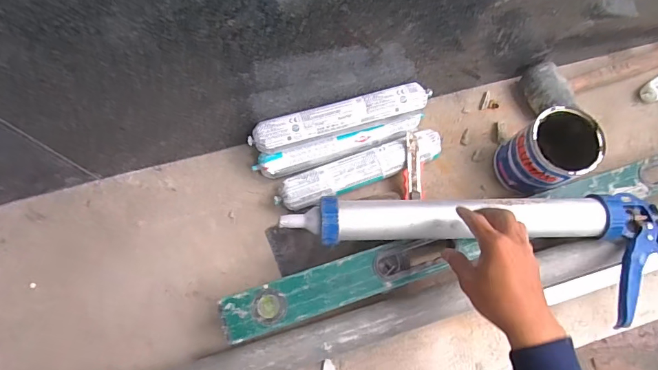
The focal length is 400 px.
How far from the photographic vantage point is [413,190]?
61.0 centimetres

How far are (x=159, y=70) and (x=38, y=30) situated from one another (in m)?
0.111

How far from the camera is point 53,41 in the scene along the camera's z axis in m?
0.348

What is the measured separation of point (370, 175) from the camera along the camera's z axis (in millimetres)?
611

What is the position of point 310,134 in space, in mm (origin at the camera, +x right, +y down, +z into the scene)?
(-28, -75, 585)

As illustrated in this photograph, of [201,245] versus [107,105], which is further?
[201,245]

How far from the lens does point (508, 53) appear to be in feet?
2.033

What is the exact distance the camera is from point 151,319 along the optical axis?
569 mm

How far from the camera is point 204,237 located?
61.0 cm

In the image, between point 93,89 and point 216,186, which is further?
point 216,186

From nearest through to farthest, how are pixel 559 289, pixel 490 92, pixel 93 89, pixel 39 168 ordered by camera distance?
pixel 93 89
pixel 39 168
pixel 559 289
pixel 490 92

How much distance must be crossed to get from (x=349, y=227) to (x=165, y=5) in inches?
12.58

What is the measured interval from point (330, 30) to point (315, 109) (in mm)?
164

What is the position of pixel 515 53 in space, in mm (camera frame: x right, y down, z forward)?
(296, -209, 627)

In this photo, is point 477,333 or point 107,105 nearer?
point 107,105

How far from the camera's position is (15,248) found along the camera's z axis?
595 mm

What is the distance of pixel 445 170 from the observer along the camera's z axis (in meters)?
0.655

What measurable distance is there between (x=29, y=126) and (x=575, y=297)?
76.4 cm

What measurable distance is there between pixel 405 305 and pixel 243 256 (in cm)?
24.9

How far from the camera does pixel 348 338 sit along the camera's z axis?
20.23 inches

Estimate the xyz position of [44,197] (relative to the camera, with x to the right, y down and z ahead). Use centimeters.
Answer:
(-44.0, 1.9, 61.3)

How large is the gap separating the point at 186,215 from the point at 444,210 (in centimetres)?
38.6

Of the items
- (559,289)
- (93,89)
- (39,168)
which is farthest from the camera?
(559,289)
